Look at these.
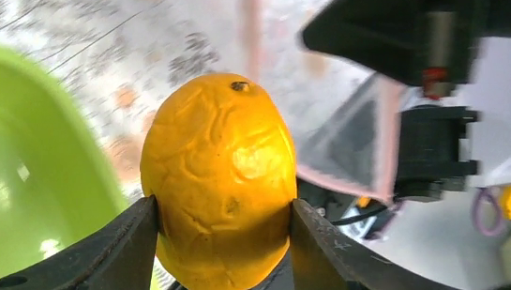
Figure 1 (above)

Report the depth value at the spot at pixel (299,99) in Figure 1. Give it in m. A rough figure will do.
0.47 metres
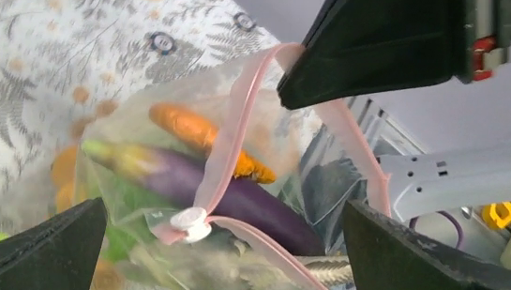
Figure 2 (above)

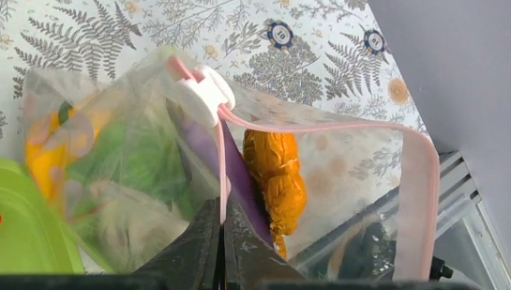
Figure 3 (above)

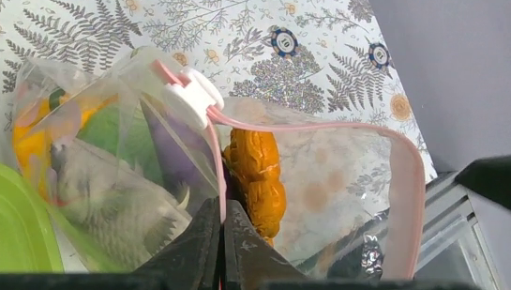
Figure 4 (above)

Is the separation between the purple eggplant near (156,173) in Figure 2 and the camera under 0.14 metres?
No
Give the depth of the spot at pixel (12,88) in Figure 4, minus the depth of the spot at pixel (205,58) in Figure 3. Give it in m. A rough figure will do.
-0.12 metres
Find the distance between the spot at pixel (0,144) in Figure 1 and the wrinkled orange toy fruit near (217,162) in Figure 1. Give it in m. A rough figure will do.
0.22 metres
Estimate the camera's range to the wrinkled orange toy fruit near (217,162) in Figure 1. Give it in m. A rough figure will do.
0.13 metres
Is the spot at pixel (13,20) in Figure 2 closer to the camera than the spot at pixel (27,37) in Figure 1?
No
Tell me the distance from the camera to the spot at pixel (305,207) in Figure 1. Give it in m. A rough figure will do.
0.13 metres
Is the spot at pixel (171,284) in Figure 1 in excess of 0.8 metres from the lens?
No
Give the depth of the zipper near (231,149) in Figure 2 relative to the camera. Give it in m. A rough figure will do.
0.19 metres
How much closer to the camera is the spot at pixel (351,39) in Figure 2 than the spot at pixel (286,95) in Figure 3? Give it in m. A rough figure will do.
0.35 metres
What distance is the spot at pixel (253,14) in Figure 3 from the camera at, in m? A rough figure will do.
0.55 metres
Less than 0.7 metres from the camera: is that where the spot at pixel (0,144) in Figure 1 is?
Yes
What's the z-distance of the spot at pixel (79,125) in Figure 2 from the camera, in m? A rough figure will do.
0.47 metres
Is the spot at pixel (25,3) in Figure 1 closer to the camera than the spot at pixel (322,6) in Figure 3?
Yes
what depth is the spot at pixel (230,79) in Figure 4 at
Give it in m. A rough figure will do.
0.50 metres
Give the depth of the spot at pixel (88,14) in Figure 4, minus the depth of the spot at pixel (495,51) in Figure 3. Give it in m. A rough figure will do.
-0.16 metres
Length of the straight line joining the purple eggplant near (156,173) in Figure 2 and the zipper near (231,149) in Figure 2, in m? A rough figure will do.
0.06 metres
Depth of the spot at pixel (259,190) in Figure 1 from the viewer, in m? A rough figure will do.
0.13 metres
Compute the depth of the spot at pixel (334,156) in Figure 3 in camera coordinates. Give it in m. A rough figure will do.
0.56 metres
